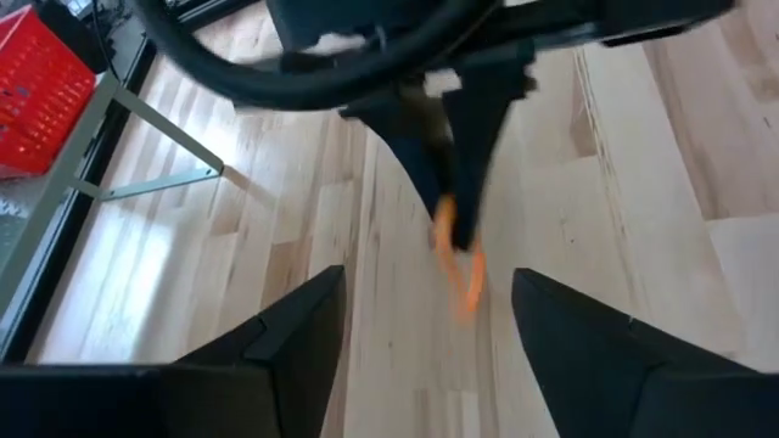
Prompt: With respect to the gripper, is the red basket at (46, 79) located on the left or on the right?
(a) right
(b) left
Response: b

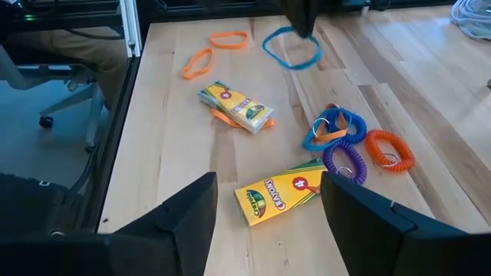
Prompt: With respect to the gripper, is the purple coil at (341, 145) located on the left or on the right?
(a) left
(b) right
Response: b

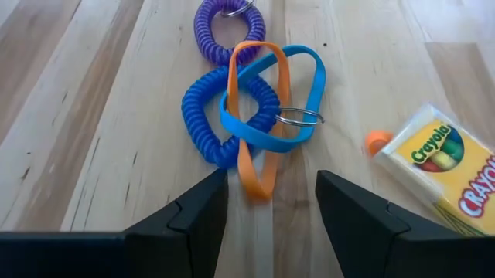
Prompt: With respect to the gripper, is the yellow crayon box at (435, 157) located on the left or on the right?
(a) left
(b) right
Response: b

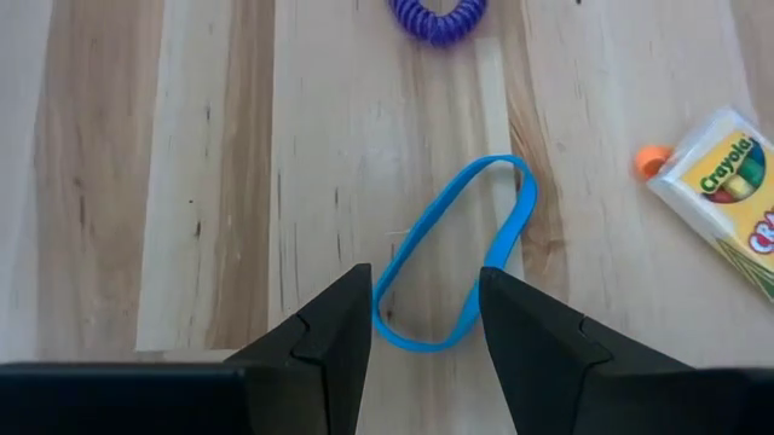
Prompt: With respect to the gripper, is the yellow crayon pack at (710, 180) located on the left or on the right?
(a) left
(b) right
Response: b

